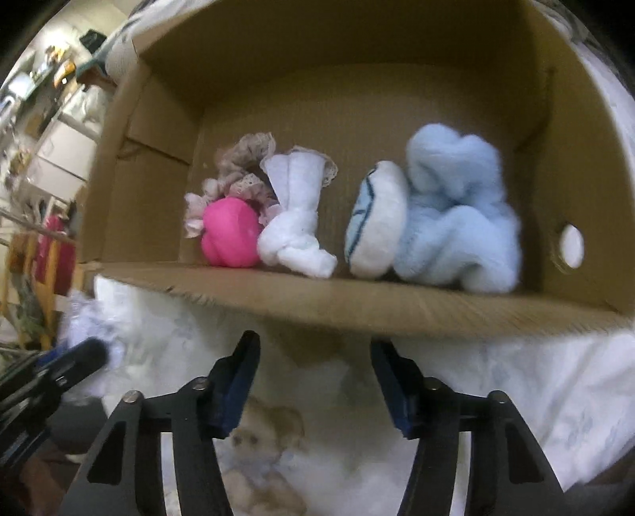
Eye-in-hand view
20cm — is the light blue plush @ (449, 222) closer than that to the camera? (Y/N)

Y

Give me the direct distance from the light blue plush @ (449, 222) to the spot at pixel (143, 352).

I get 25.9cm.

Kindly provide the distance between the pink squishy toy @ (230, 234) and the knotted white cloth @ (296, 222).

~3.9cm

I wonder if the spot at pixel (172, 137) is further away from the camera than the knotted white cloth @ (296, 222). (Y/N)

Y

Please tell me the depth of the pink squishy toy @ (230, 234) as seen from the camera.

13.2cm.

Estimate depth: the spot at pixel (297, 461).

12.7cm or so.

